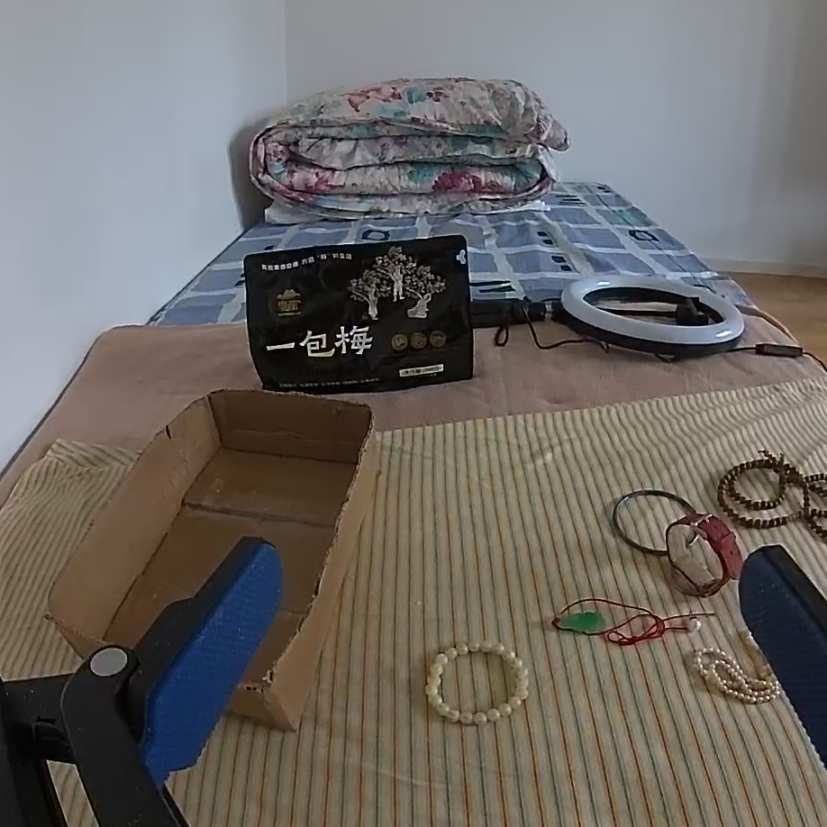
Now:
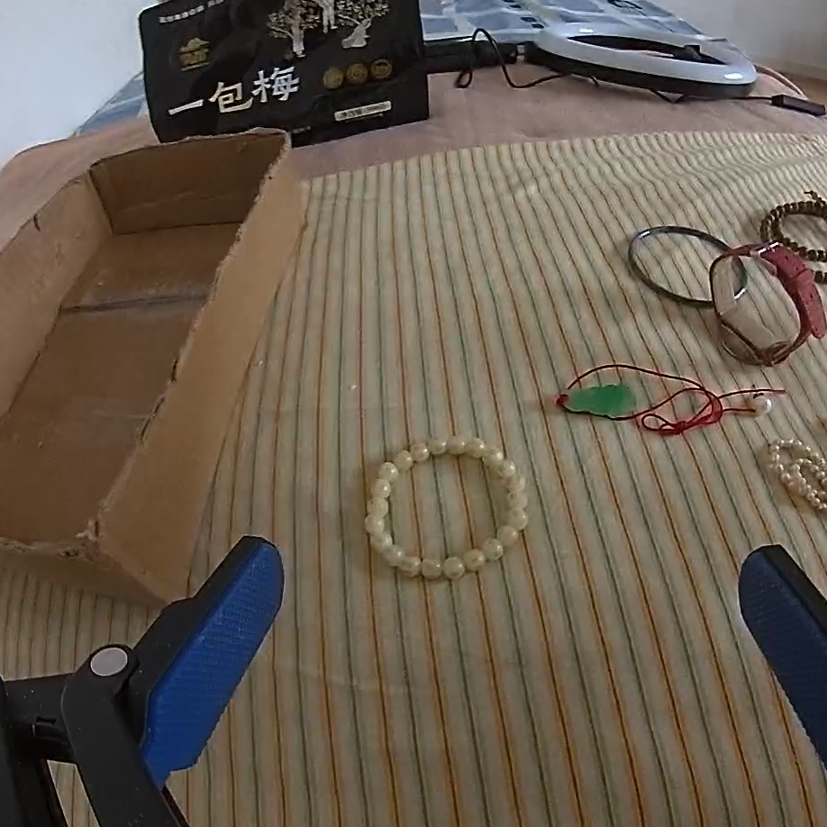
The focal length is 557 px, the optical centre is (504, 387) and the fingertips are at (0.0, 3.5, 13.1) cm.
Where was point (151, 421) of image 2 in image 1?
[304, 619]
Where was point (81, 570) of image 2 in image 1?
[249, 700]
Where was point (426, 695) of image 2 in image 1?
[457, 790]
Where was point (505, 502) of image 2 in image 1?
[514, 682]
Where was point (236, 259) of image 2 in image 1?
[347, 513]
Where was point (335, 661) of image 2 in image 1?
[402, 768]
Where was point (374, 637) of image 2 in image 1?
[427, 755]
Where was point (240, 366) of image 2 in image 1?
[340, 579]
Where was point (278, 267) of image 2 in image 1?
[363, 507]
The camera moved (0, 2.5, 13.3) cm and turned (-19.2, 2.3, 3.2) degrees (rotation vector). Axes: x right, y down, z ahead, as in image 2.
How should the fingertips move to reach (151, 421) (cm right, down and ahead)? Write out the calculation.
In image 1: (304, 619)
Lens distortion: too large to triangulate
Estimated depth ≈ 14.8 cm
Right of the camera ≈ -11.0 cm
Down from the camera ≈ 1.1 cm
From the fingertips = (right, down, depth) − fingertips = (-11.0, 1.1, 14.8) − (0.0, 3.5, 13.1) = (-11.0, -2.4, 1.7) cm
Between the fingers? no
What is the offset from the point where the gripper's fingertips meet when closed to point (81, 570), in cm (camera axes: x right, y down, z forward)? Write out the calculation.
In image 1: (249, 700)
Lens distortion: too large to triangulate
Estimated depth ≈ 13.4 cm
Right of the camera ≈ -13.7 cm
Down from the camera ≈ 5.9 cm
From the fingertips = (right, down, depth) − fingertips = (-13.7, 5.9, 13.4) − (0.0, 3.5, 13.1) = (-13.7, 2.4, 0.3) cm
Between the fingers? no
